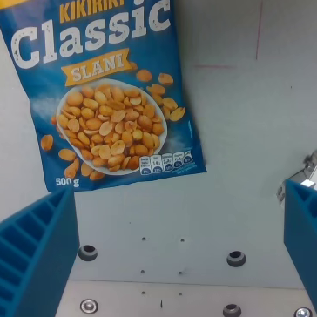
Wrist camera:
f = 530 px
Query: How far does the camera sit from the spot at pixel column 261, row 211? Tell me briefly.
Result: 46.9 centimetres, roughly.
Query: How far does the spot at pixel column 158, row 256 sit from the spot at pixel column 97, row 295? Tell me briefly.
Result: I get 7.2 centimetres.
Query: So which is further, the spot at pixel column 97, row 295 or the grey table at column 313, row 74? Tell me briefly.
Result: The spot at pixel column 97, row 295.
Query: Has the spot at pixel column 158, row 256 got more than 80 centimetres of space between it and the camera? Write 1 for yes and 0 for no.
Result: 0
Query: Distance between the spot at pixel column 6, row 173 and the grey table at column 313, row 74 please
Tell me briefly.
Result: About 26.9 centimetres.
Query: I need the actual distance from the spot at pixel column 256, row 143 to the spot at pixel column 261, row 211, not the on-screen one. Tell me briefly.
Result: Roughly 6.6 centimetres.
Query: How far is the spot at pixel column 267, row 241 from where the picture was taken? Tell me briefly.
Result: That's 48.0 centimetres.
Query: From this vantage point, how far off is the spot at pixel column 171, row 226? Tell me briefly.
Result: Somewhere near 47.7 centimetres.
